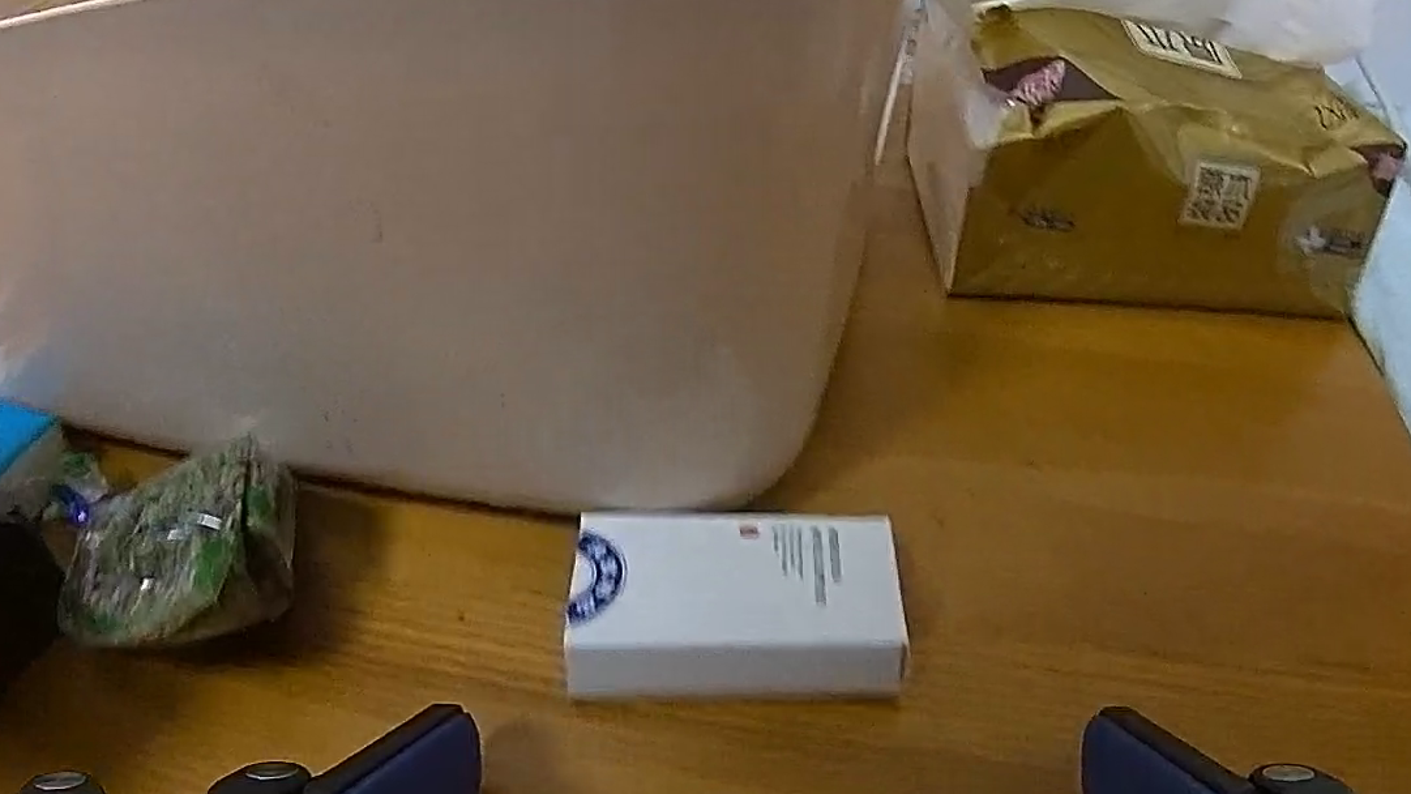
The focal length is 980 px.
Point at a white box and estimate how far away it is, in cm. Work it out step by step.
Pixel: (683, 606)
Endpoints: (566, 605), (901, 604)
Size in pixels = sqrt((901 - 566)**2 + (605 - 604)**2) = 335 px
True size ~ 5.8 cm
Depth = focal length * true size / size in pixels = 980 * 5.8 / 335 = 17.0 cm
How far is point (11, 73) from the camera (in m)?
0.11
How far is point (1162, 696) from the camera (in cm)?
17.6
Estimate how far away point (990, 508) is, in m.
0.21
